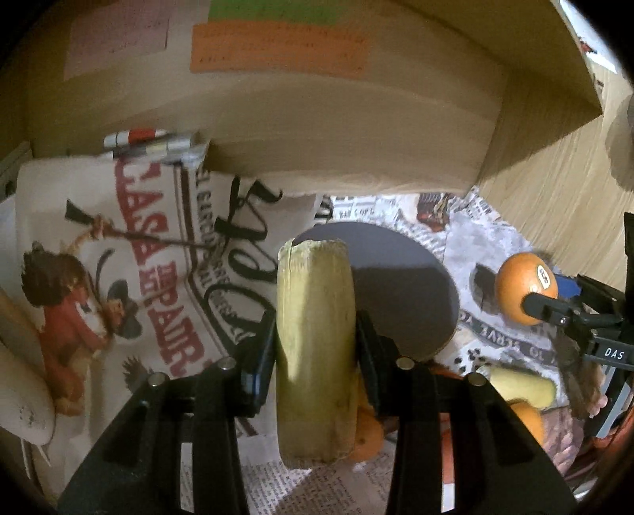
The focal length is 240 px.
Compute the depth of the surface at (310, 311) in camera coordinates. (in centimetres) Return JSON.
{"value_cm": 9.8}

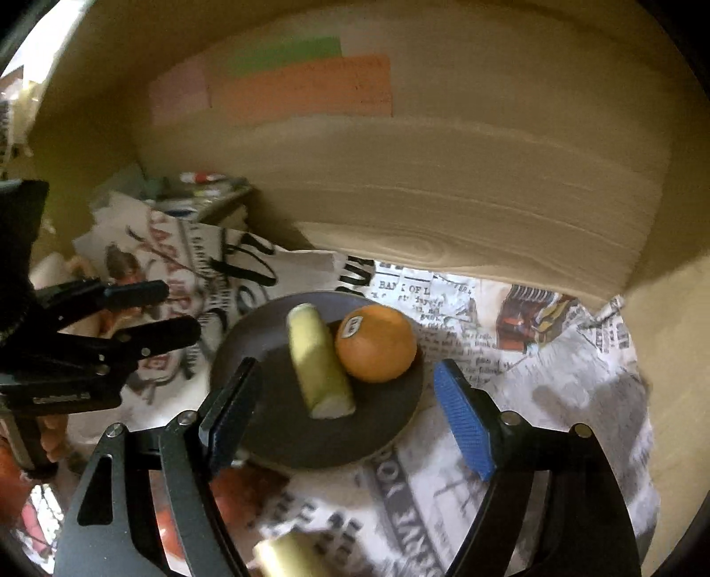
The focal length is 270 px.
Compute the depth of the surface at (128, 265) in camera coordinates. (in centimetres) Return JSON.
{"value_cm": 28.9}

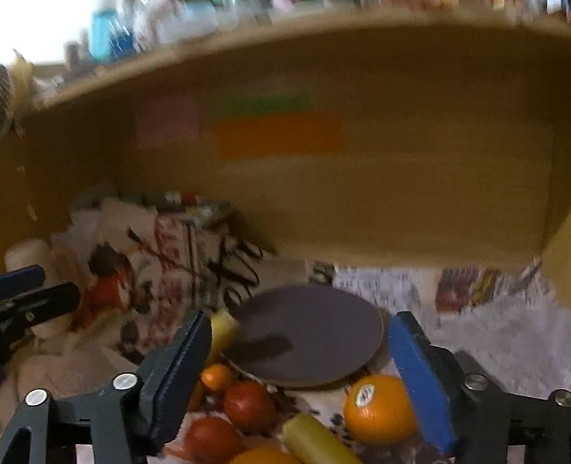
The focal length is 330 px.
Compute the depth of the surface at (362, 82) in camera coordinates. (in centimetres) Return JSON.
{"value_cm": 40.3}

